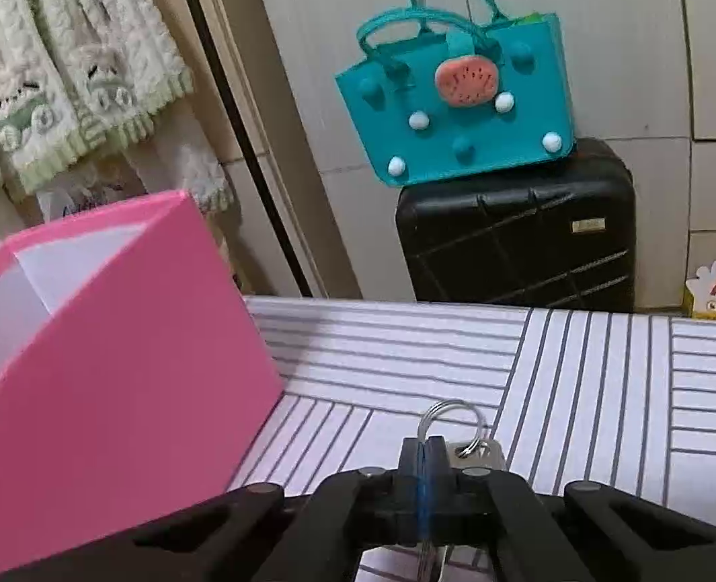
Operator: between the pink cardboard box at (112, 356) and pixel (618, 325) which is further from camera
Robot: Pixel (618, 325)
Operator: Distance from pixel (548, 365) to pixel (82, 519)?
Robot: 7.8 in
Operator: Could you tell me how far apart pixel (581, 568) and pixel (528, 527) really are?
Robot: 0.6 in
